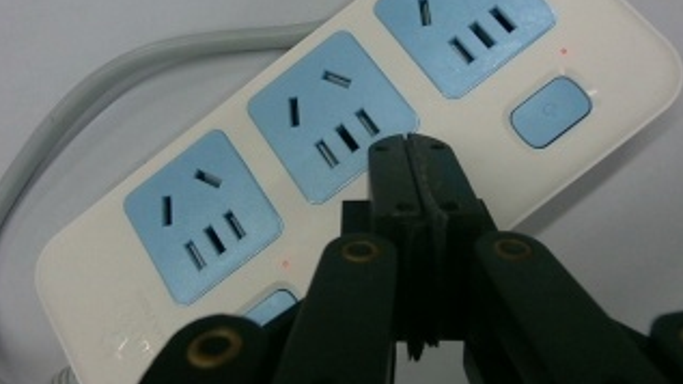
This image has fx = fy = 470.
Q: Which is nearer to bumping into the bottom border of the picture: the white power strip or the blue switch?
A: the blue switch
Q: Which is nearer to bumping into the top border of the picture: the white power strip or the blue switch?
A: the white power strip
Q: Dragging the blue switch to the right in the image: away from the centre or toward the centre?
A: away from the centre
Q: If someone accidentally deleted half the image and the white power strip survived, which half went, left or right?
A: left
